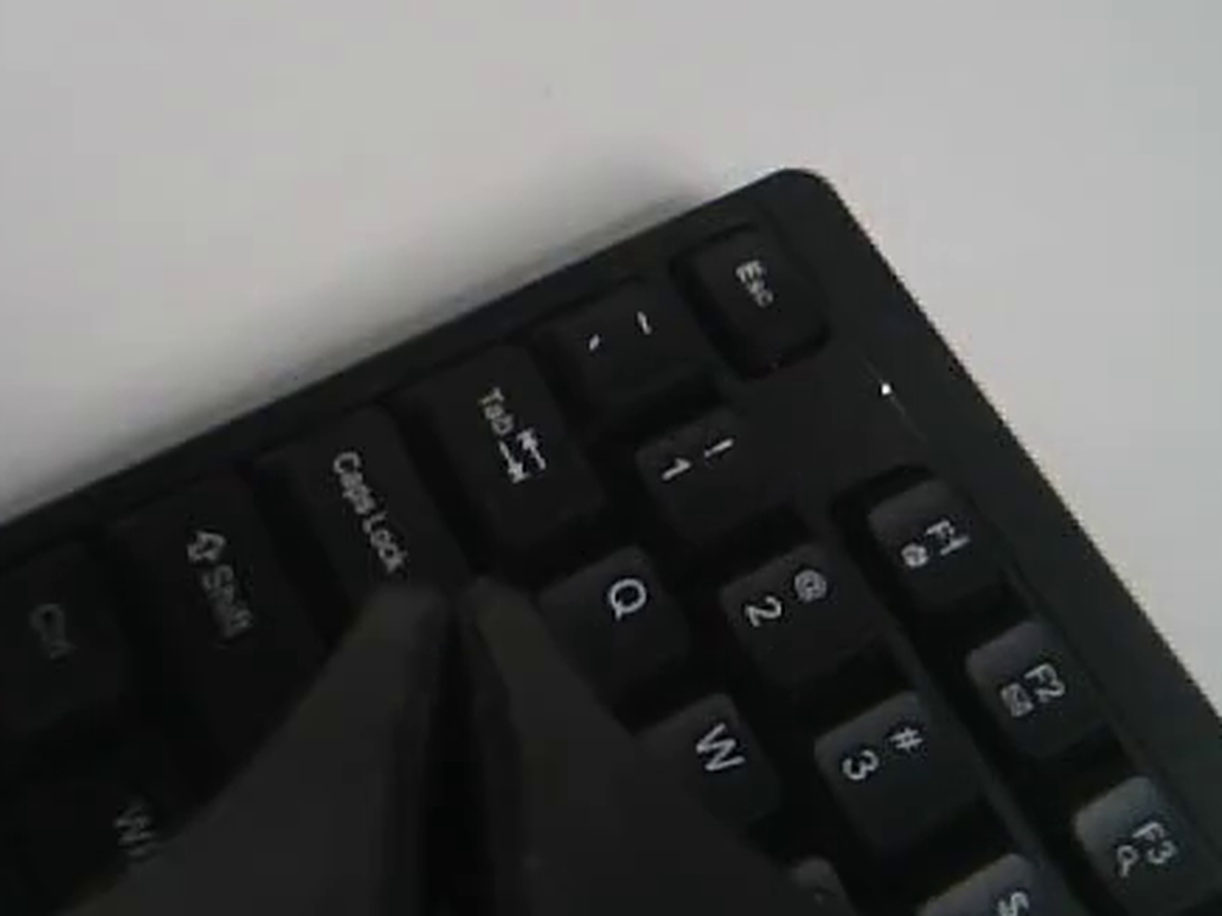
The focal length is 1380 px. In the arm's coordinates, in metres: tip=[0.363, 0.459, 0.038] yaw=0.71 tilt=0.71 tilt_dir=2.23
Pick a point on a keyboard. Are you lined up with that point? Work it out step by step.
Keyboard: pixel (779, 529)
Going straight down, the gripper lands at: (413, 793)
Error right in the image ≈ 0.042 m
Error up in the image ≈ 0.030 m
Image right, in the arm's axes = (cos(yaw), sin(yaw)) = (cos(0.71), sin(0.71)) = (0.758, 0.652)
Image up, in the arm's axes = (-sin(yaw), cos(yaw)) = (-0.652, 0.758)
Move = error right * image right + error up * image up = 0.042 * (0.758, 0.652) + 0.030 * (-0.652, 0.758) = (0.012, 0.050) m
Goal = tip + move = (0.363, 0.459) + (0.012, 0.050) = (0.375, 0.509) m
Distance to move = sqrt(0.012^2 + 0.050^2) = 0.051 m
Lined up (within 0.02 m)? 0.051 >= 0.02, so no
